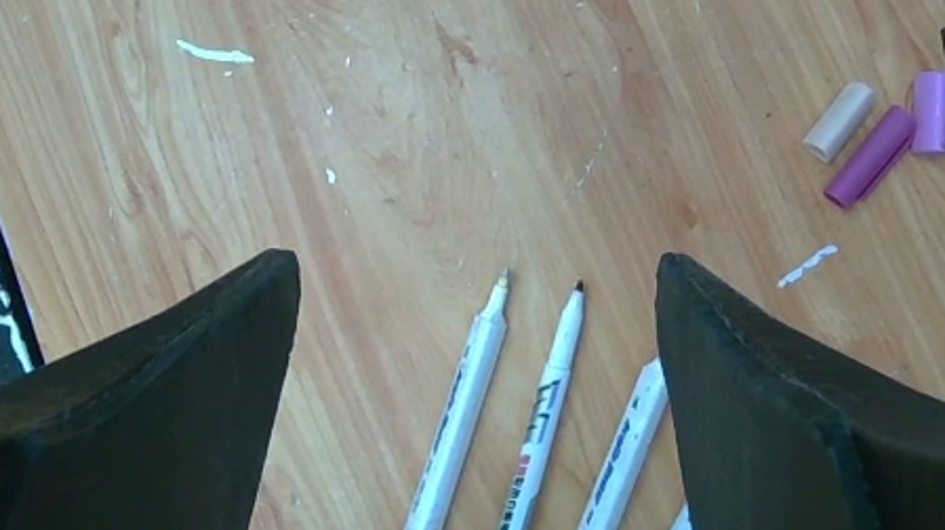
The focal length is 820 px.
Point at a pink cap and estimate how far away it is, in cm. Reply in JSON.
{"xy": [882, 150], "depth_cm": 30.0}
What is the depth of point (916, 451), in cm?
6.1
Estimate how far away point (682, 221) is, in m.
0.314
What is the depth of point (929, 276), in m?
0.305
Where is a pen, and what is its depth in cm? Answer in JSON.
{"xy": [518, 510], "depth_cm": 29.9}
